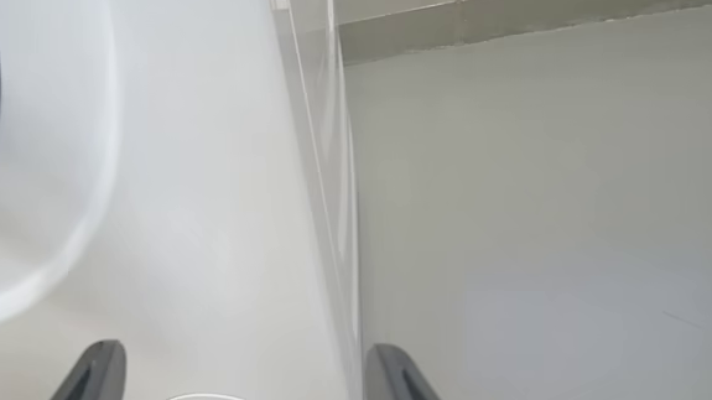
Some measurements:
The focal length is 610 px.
What's the distance from my viewpoint to point <306, 386>? Round it. Reply in plain English.
Answer:
It's about 0.40 m away.
Distance of point <474, 17> relative to point <604, 190>? Round it. Reply in plain English.
Answer:
Straight line: 0.41 m.
is point <700, 74> nearer to camera compared to point <604, 190>
Answer:
No
Looking at this photo, is point <91, 151> or point <474, 17> farther from where the picture was taken? Reply in plain English.
Answer:
Farther: point <474, 17>
How far off is point <495, 58> from whoever took this picture? Round it. Reply in plain English.
Answer:
The camera is 1.00 m from point <495, 58>.
How far is point <648, 21> from where the picture was taken? Round it. Reply in plain English.
Answer:
Close to 1.02 m.
